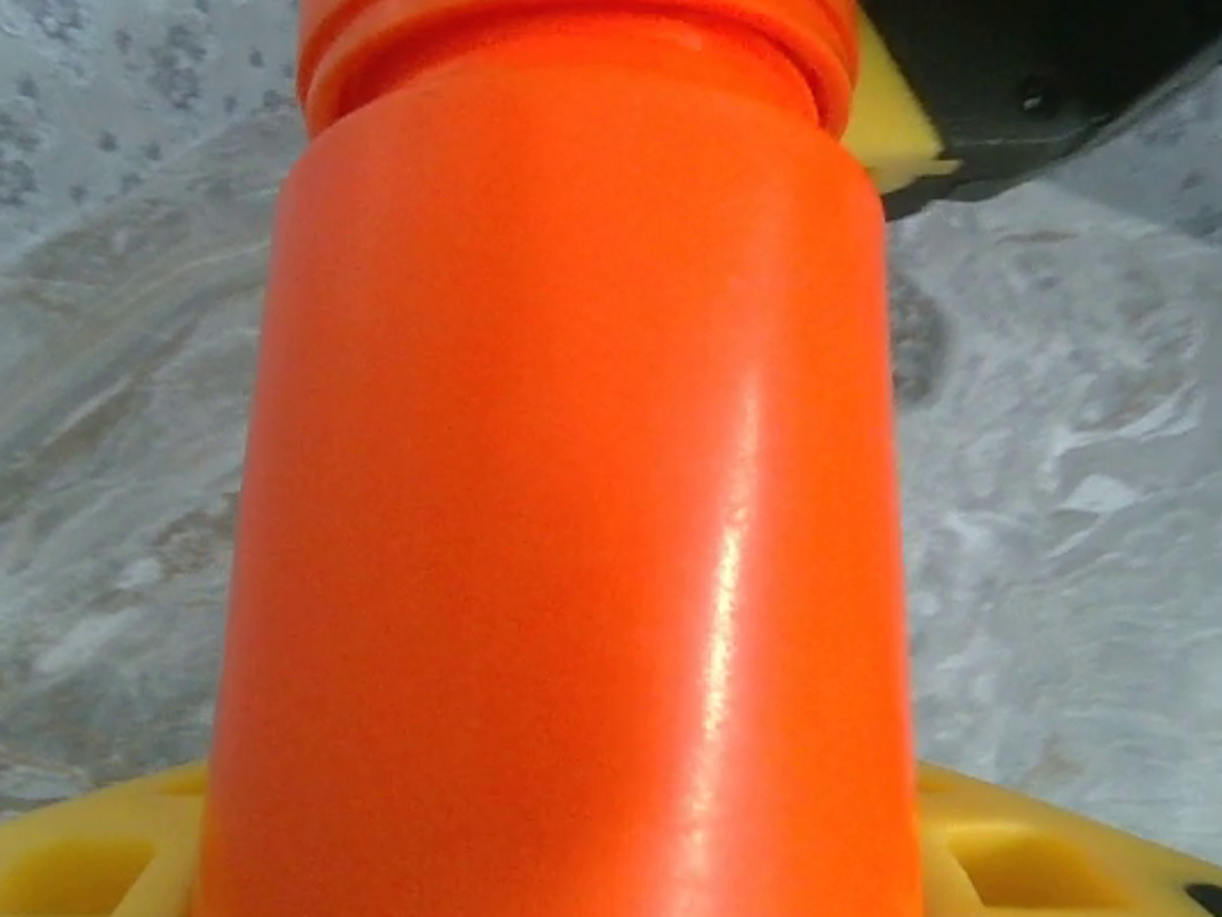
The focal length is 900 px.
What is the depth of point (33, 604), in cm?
33.6
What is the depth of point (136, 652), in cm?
32.6
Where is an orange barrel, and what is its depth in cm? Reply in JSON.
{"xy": [562, 546], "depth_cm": 5.3}
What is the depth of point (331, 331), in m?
0.061
